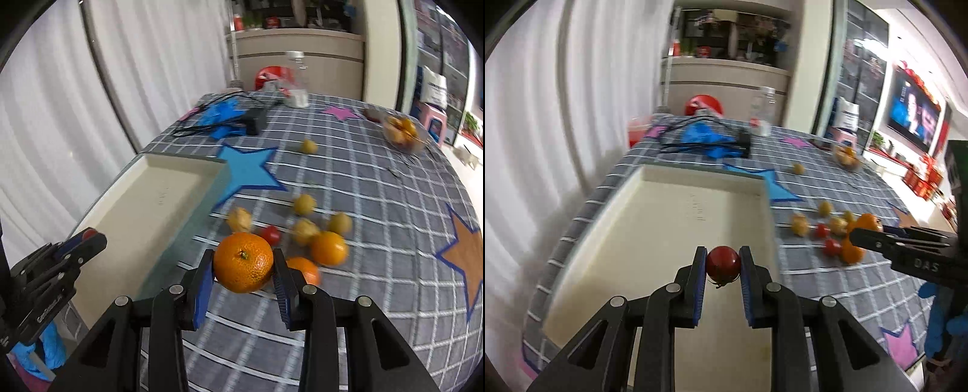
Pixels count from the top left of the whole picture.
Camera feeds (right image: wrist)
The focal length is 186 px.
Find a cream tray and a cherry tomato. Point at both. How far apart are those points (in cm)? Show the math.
Cream tray: at (654, 217), depth ≈ 24.1 cm
Cherry tomato: at (723, 267), depth ≈ 10.6 cm
Gap in the image plane ≈ 9.5 cm
Depth gap = 24.1 - 10.6 = 13.5 cm
Distance = sqrt(gap in the image plane^2 + depth gap^2) = sqrt(9.5^2 + 13.5^2) = 16.5 cm
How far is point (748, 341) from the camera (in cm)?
13.6
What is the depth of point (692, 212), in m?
0.256
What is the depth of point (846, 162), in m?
0.439
